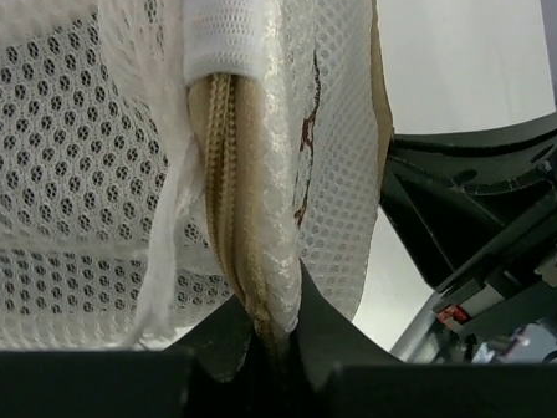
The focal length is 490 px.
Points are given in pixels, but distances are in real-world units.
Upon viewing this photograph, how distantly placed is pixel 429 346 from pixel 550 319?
0.272 meters

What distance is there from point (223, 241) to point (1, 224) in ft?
0.292

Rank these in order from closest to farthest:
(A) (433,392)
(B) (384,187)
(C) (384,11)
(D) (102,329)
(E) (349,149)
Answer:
(A) (433,392), (D) (102,329), (E) (349,149), (B) (384,187), (C) (384,11)

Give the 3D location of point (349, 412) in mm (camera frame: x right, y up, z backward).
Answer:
(5, -13, -32)

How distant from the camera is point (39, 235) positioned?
147mm

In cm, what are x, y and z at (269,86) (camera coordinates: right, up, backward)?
(-0.2, 2.2, -8.8)

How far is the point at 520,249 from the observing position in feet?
0.513

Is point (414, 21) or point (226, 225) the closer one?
point (226, 225)

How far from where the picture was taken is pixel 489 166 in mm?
179

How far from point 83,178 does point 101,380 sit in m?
0.119

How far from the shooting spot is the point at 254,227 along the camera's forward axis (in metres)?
0.090

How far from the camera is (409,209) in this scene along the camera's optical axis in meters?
0.220

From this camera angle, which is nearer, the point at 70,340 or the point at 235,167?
the point at 235,167

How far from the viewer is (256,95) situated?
87mm

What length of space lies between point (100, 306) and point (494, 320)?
139 millimetres

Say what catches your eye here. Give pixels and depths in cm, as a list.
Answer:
- bag [39, 130]: 14.0 cm
- closed tan zipper [224, 181]: 9.0 cm

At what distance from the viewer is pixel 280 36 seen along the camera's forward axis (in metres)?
0.090

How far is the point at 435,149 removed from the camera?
8.16 inches
